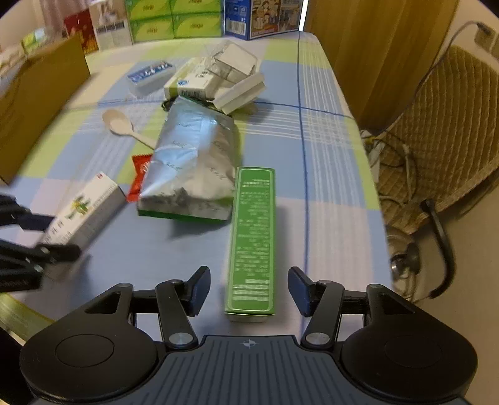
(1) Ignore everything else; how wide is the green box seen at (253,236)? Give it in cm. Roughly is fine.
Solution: 3 centimeters.
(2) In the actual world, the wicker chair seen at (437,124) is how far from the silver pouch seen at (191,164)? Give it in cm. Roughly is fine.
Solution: 72 centimeters.
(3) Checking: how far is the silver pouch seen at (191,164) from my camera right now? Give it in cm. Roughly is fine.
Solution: 20 centimeters.
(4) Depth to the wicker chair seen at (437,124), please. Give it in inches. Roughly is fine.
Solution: 19 inches.
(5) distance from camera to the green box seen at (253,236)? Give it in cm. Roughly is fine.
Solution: 15 centimeters.
